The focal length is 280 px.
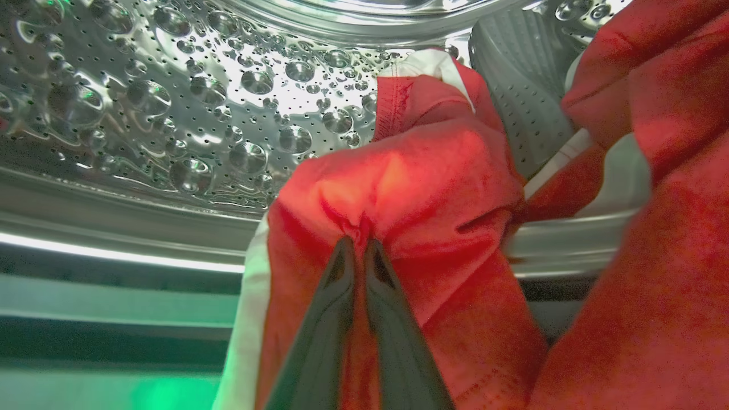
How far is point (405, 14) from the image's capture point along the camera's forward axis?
28.0 cm

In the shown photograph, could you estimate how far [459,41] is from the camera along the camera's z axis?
0.27m

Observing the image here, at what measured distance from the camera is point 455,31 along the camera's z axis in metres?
0.27

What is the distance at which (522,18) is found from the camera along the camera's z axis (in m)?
0.21
